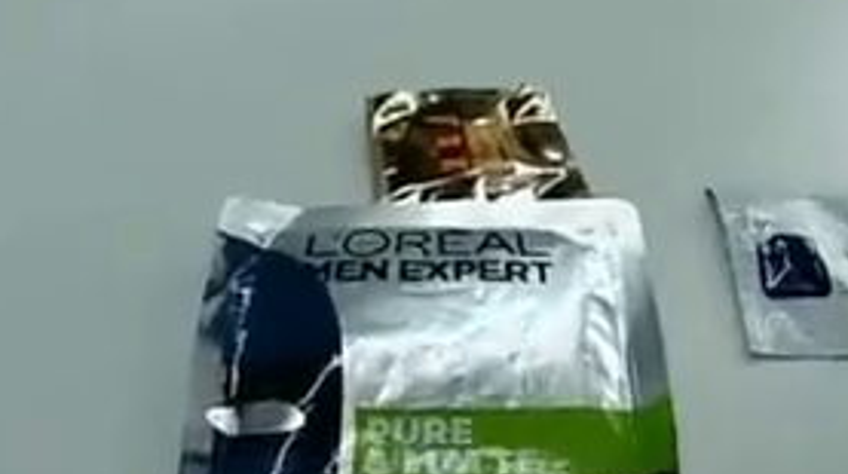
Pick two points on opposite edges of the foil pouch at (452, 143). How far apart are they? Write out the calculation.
Physical span ≈ 6.0 cm
Edge pixels: (372, 145), (565, 141)
Span in pixels = √((565 − 372)² + (145 − 141)²) = 193 px
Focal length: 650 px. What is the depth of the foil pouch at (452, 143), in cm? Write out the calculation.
Distance from the camera = focal length × physical span / span in pixels = 650 × 6.0 / 193 = 20.2 cm
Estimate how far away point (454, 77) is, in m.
0.23
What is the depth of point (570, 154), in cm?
19.3
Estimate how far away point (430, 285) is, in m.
0.15
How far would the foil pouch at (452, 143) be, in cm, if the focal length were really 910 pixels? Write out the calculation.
Distance from the camera = focal length × physical span / span in pixels = 910 × 6.0 / 193 = 28.3 cm
